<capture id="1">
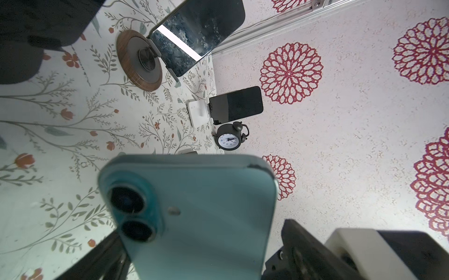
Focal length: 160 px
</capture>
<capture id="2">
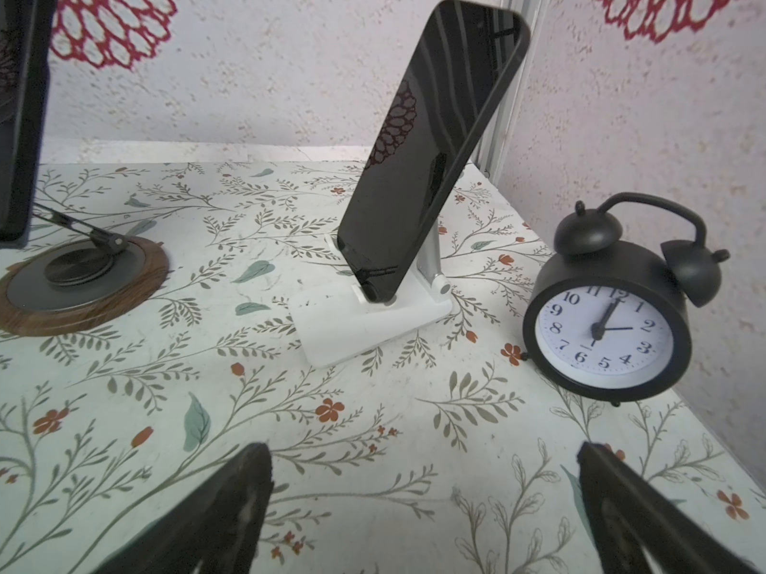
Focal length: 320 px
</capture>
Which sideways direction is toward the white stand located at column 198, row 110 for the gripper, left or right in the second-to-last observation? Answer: left
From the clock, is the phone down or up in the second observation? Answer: up
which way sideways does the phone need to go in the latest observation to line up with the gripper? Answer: left
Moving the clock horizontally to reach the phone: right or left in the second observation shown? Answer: left
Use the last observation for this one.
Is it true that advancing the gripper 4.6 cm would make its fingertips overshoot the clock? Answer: no
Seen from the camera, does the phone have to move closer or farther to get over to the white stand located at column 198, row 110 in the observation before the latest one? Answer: farther
